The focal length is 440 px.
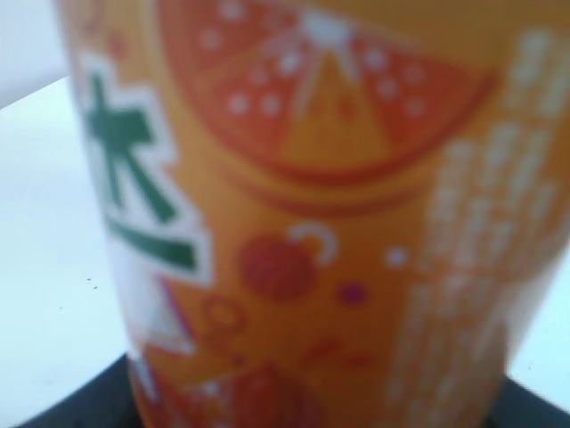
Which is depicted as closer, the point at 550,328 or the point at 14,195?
the point at 550,328

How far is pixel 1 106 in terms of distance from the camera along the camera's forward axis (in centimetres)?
46.0

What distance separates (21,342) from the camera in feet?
0.66

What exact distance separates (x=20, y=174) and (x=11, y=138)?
73mm

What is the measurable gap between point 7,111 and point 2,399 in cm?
34.8

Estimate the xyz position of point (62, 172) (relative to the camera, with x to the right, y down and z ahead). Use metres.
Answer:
(-0.171, -0.021, 0.340)

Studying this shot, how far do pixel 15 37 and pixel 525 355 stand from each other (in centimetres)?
55.5

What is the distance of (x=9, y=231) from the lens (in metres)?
0.28

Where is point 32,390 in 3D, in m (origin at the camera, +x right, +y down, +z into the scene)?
(-0.103, 0.078, 0.181)

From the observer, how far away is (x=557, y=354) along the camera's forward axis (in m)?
0.21

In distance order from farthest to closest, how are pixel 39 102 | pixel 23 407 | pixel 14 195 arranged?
1. pixel 39 102
2. pixel 14 195
3. pixel 23 407

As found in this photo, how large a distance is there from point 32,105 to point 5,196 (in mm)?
184

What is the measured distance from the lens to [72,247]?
0.863ft

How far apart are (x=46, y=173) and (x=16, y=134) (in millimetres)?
91

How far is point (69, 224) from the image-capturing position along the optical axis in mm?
283

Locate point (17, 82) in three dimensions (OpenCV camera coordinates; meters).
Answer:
(-0.303, -0.132, 0.500)

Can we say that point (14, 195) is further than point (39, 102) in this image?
No

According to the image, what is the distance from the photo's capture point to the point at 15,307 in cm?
22.1

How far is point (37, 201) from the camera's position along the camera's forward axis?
30.6cm

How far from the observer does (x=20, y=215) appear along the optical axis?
0.29 m

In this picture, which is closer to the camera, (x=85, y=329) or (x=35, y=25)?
(x=85, y=329)

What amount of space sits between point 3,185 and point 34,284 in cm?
12.7

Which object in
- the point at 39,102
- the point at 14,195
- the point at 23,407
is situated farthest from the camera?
the point at 39,102
